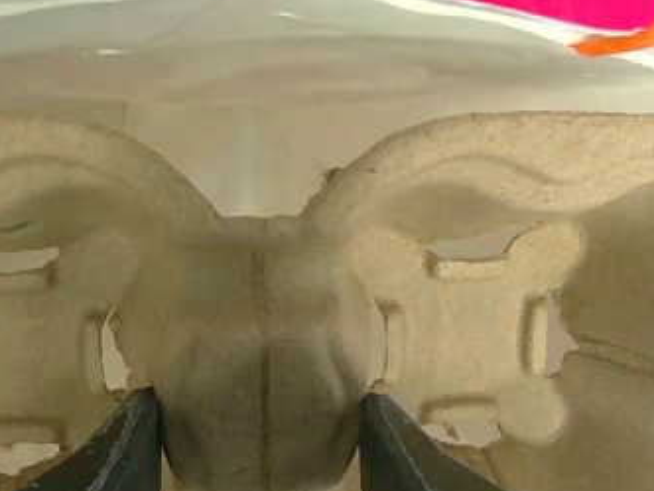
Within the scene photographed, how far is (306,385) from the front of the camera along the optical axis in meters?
0.134

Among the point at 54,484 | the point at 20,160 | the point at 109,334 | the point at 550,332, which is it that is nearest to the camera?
the point at 54,484

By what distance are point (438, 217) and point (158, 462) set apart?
7.3 cm

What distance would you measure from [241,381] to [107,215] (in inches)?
1.61

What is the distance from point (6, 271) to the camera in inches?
6.30

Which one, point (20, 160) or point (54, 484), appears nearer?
point (54, 484)

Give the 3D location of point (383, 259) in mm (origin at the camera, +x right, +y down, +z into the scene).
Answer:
(12, 3, 170)

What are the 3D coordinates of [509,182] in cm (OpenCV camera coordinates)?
(3.2, -1.1, 13.9)

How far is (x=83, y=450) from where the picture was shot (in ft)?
0.352

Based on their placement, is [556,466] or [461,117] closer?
[461,117]

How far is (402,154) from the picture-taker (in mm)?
132

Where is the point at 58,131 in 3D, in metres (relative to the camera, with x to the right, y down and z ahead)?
(-0.044, -0.019, 0.124)

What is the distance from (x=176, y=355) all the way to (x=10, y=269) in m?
0.051

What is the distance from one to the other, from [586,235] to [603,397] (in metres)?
0.038

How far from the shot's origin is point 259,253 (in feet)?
0.432

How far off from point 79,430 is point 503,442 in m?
0.101

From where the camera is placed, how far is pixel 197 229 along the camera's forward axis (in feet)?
0.428

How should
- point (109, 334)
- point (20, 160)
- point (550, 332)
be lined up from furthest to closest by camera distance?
point (550, 332) > point (109, 334) > point (20, 160)

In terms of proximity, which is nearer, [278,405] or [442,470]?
[442,470]

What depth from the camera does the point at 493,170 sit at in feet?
0.451

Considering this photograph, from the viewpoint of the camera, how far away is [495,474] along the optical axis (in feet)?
0.595

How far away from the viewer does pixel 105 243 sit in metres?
0.155

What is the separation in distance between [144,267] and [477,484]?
0.260ft
